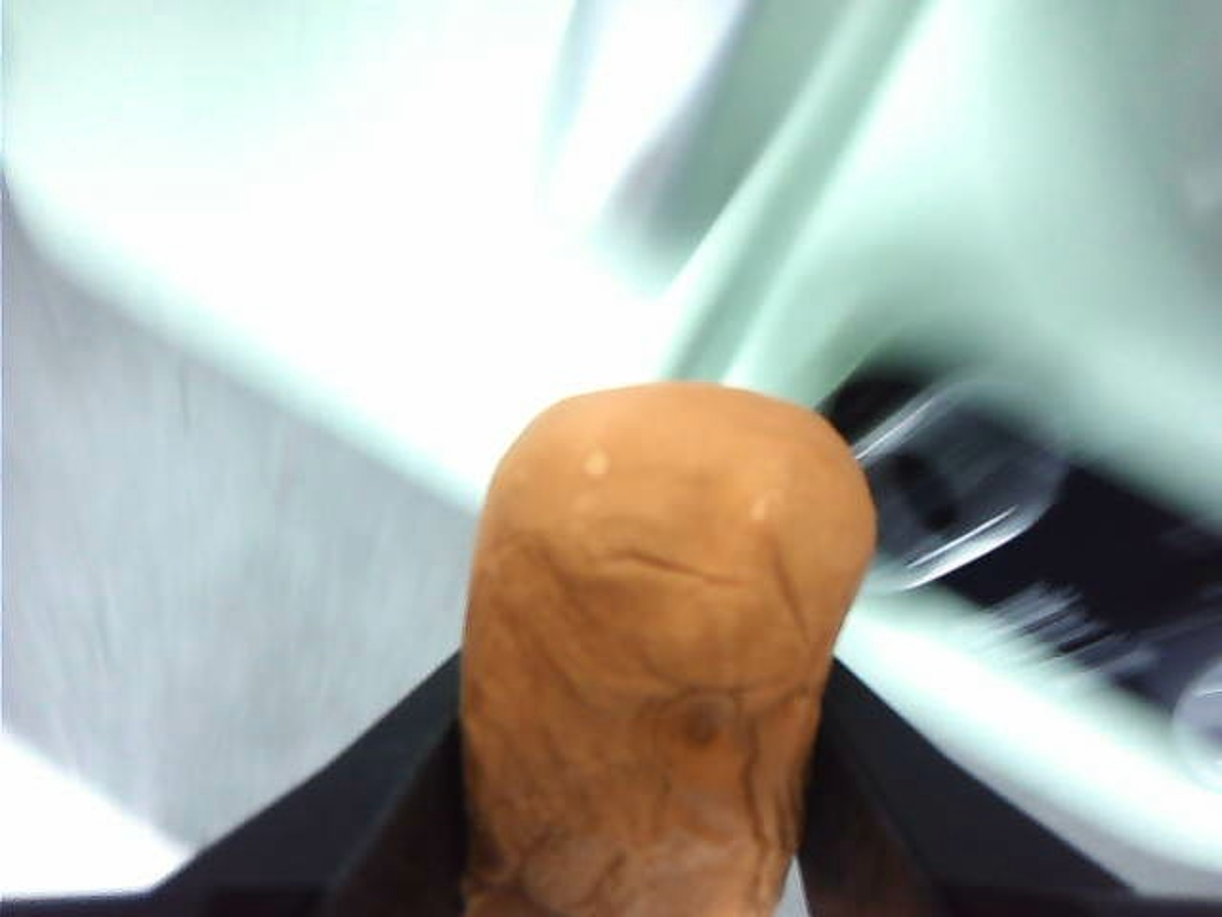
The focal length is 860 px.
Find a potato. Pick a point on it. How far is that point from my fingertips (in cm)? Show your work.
Where the fingertips would meet: pixel (633, 662), depth ≈ 12.3 cm
Potato: pixel (659, 650), depth ≈ 8.9 cm
Forward = object depth − fingertip depth = 8.9 − 12.3 = -3.4 cm
Right of the fingertips ≈ 0.2 cm
Down from the fingertips ≈ -0.9 cm
Distance = √(forward² + right² + down²) = √((-3.4)² + 0.2² + (-0.9)²) = 3.5 cm
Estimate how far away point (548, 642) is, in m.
0.094
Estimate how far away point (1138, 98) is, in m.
0.158
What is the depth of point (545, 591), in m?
0.093
